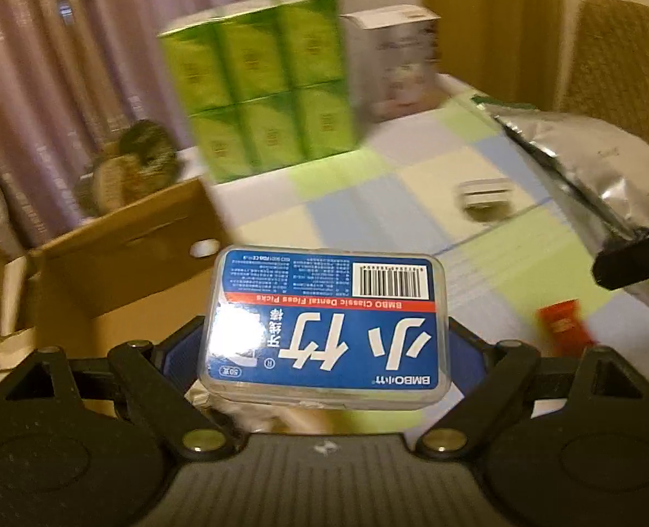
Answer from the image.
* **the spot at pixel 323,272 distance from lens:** 13.0 cm
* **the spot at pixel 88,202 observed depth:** 48.2 cm
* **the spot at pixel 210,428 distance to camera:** 6.7 cm
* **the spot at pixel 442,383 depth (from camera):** 11.3 cm
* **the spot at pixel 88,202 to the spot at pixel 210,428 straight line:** 52.1 cm
